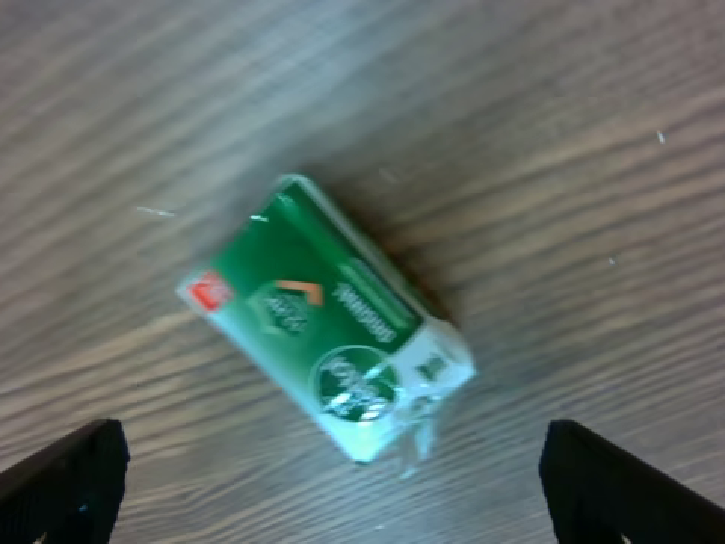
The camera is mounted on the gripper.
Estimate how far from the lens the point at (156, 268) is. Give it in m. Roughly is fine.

0.18 meters

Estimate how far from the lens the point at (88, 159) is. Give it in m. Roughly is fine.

0.17 meters

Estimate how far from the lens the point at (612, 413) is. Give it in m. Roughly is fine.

0.20 meters

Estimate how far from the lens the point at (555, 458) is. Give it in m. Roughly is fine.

0.09 meters

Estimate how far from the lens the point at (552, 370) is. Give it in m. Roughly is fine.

0.19 meters

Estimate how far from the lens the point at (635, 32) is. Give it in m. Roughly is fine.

0.16 meters

